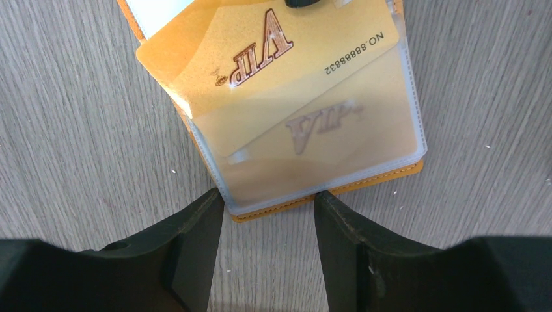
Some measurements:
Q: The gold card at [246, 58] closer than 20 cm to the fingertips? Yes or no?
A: Yes
